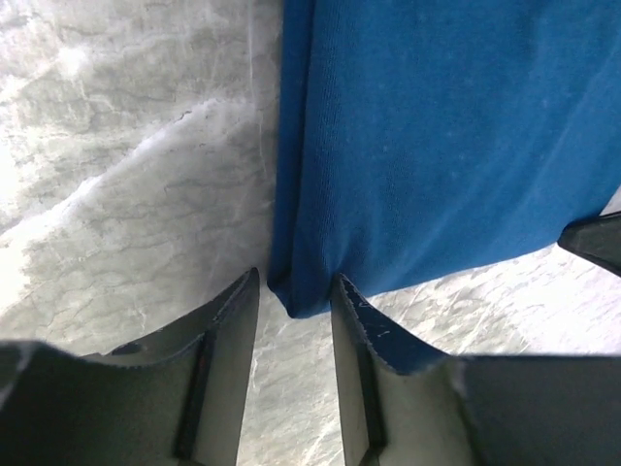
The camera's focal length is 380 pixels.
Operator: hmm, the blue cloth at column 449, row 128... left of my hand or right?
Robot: right
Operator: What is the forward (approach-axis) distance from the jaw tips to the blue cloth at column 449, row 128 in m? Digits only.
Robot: 0.044
